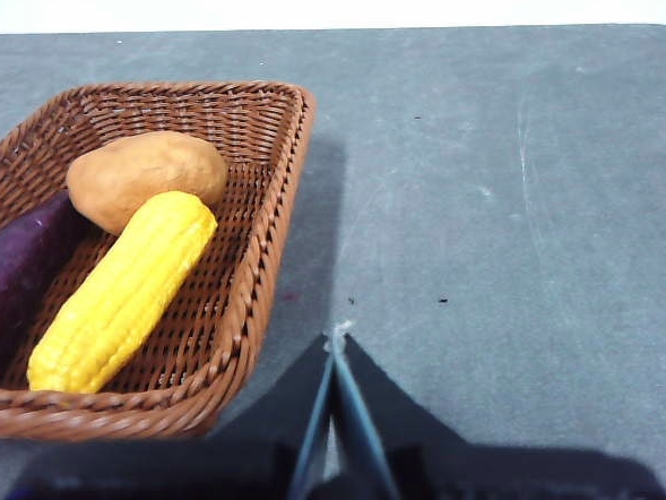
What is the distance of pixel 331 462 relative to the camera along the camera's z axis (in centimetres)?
22.1

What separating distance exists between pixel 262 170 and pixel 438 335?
0.633 feet

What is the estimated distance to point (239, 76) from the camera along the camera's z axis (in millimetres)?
564

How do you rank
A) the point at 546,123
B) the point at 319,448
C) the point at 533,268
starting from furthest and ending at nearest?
the point at 546,123, the point at 533,268, the point at 319,448

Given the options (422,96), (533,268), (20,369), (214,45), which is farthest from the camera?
(214,45)

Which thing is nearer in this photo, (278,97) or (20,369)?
(20,369)

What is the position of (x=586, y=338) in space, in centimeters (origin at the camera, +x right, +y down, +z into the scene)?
(13.3, 4.7, 26.7)

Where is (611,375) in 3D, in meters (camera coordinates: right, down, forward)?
(0.136, 0.061, 0.250)

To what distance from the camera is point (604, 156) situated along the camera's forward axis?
1.334 ft

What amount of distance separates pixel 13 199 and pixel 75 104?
102 mm

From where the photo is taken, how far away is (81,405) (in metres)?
0.170

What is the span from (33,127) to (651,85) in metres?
0.553

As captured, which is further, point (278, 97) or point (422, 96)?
point (422, 96)

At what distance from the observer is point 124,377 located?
0.245 meters

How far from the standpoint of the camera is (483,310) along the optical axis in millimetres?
285

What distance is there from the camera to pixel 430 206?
0.364 metres

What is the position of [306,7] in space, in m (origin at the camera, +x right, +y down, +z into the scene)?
(-0.034, -0.322, 0.677)

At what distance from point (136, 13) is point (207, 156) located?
0.498 metres

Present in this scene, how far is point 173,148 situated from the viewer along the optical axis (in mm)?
301

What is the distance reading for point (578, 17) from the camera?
0.666 meters

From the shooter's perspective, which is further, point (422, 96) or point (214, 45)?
point (214, 45)

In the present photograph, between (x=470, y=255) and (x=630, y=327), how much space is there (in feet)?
0.312

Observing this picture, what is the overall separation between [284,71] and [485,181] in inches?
11.53
